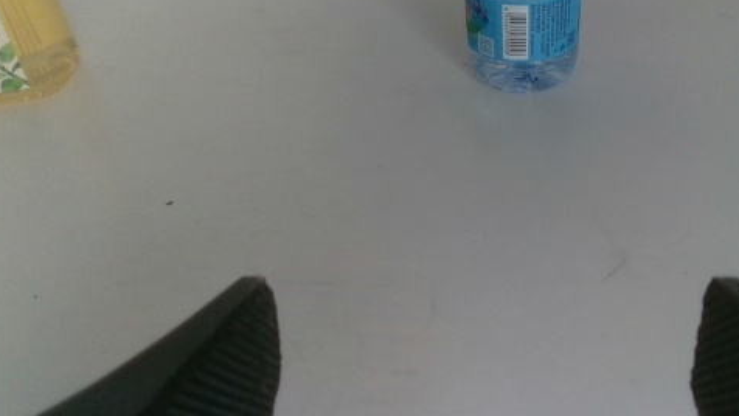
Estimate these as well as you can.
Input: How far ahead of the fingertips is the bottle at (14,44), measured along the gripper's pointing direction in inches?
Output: 11.8 inches
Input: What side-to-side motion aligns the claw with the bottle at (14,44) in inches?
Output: Left 10.3 inches
